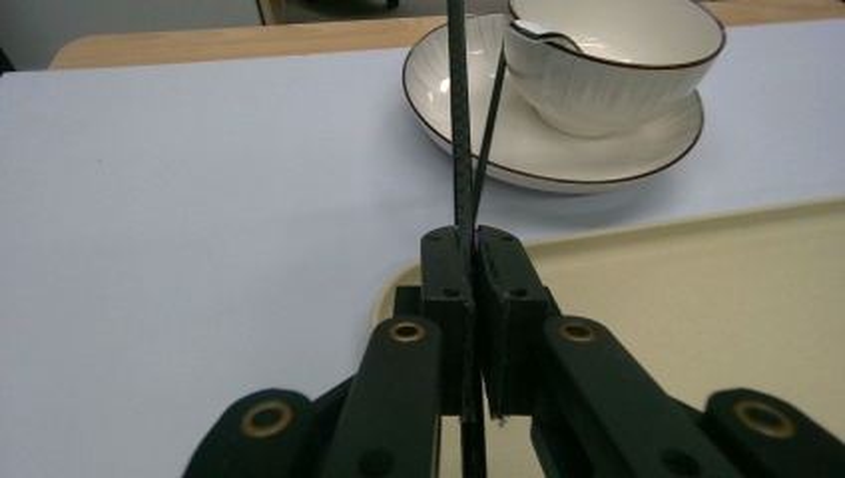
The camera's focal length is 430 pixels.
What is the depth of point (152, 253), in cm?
21.3
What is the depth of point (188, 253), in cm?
21.3
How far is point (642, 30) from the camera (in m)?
0.27
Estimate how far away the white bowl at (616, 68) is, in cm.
21.0
